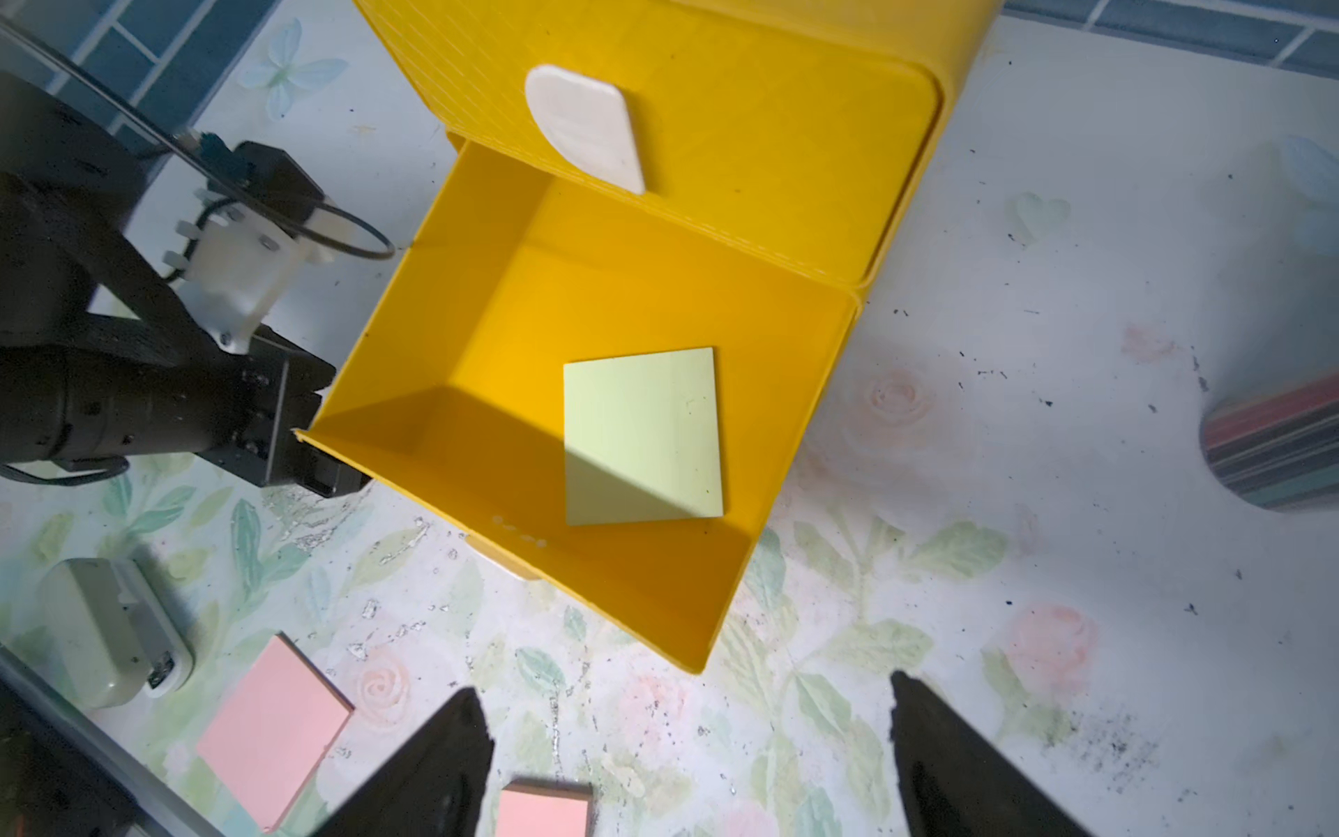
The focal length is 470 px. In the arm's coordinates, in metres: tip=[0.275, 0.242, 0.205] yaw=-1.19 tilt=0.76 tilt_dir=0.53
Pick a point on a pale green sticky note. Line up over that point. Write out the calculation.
Pale green sticky note: pixel (639, 405)
Going straight down, the gripper lands at: (725, 626)
Error right in the image ≈ -0.035 m
Error up in the image ≈ 0.099 m
Image right, in the arm's axes = (cos(yaw), sin(yaw)) = (cos(-1.19), sin(-1.19)) = (0.372, -0.928)
Image up, in the arm's axes = (-sin(yaw), cos(yaw)) = (0.928, 0.372)
Move = error right × image right + error up × image up = -0.035 × (0.372, -0.928) + 0.099 × (0.928, 0.372) = (0.079, 0.069) m
New position = tip + move = (0.275, 0.242) + (0.079, 0.069) = (0.354, 0.311) m
Length of the move = √(0.079² + 0.069²) = 0.105 m
Lined up already (within 0.02 m)? 0.105 ≥ 0.02, so no
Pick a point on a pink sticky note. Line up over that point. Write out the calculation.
Pink sticky note: pixel (267, 739)
Going straight down, the gripper lands at: (725, 626)
Error right in the image ≈ -0.292 m
Error up in the image ≈ -0.067 m
Image right, in the arm's axes = (cos(yaw), sin(yaw)) = (cos(-1.19), sin(-1.19)) = (0.372, -0.928)
Image up, in the arm's axes = (-sin(yaw), cos(yaw)) = (0.928, 0.372)
Move = error right × image right + error up × image up = -0.292 × (0.372, -0.928) + (-0.067) × (0.928, 0.372) = (-0.171, 0.246) m
New position = tip + move = (0.275, 0.242) + (-0.171, 0.246) = (0.104, 0.488) m
Length of the move = √((-0.171)² + 0.246²) = 0.300 m
Lined up already (within 0.02 m)? 0.300 ≥ 0.02, so no
